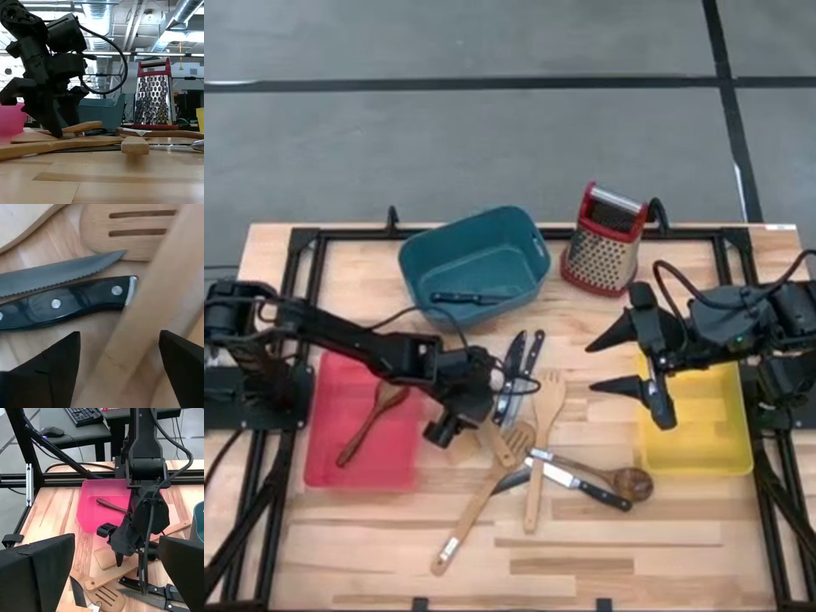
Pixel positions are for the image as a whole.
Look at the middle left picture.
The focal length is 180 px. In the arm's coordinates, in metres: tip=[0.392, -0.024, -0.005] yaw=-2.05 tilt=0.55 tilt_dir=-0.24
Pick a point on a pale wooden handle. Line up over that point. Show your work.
Pale wooden handle: at (139, 317)
Spot straight below the gripper: (122, 339)
Gap right in the picture ≈ 0.010 m
Gap up in the picture ≈ 0.013 m
Picture right, in the arm's axes = (cos(yaw), sin(yaw)) = (cos(-2.05), sin(-2.05)) = (-0.461, -0.887)
Picture up, in the arm's axes = (-sin(yaw), cos(yaw)) = (0.887, -0.461)
Move = gap right · picture right + gap up · picture up = 0.010 · (-0.461, -0.887) + 0.013 · (0.887, -0.461) = (0.007, -0.015) m
New position = tip + move = (0.392, -0.024) + (0.007, -0.015) = (0.399, -0.039) m
Distance to move = √(0.007² + (-0.015)²) = 0.017 m
Lined up before the move (within 0.02 m)? 0.017 < 0.02, so yes
